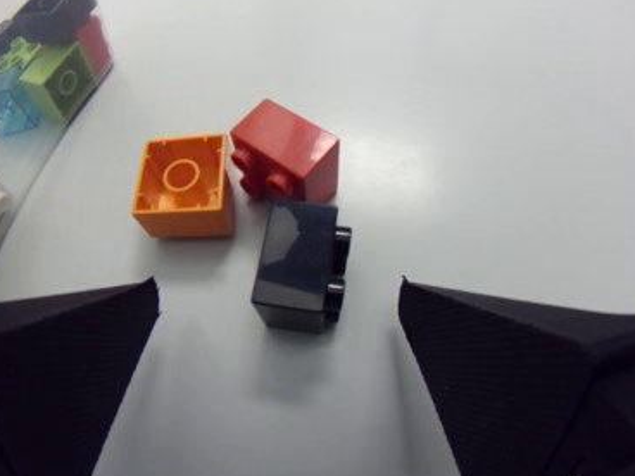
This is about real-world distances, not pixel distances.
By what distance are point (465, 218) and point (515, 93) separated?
3.21 inches

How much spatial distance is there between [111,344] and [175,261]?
0.204 ft

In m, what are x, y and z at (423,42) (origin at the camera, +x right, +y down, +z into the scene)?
(0.060, -0.103, 0.186)

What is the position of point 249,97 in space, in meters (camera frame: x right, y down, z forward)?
(-0.031, -0.064, 0.169)

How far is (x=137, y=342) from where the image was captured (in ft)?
0.296

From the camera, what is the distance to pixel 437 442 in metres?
0.111

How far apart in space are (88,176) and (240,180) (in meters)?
0.076

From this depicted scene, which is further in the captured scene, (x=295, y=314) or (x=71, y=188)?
(x=71, y=188)

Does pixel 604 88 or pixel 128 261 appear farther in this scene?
pixel 604 88

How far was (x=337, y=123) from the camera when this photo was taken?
0.162 m

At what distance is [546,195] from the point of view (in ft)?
0.481

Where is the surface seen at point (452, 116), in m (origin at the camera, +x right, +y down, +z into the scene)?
(0.063, -0.053, 0.164)

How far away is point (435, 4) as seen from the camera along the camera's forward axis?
203 millimetres

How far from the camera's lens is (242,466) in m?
0.108

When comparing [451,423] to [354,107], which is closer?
[451,423]

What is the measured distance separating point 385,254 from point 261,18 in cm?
15.3

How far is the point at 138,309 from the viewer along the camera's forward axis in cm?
9.2

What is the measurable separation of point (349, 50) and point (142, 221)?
0.434 feet

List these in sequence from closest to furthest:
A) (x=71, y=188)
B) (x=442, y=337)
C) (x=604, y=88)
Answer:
(x=442, y=337) → (x=71, y=188) → (x=604, y=88)

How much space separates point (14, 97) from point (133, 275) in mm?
93

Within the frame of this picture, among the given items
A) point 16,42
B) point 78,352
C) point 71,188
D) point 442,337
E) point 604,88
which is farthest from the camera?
point 604,88

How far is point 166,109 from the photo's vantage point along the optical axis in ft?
0.550

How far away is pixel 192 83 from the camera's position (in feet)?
0.572
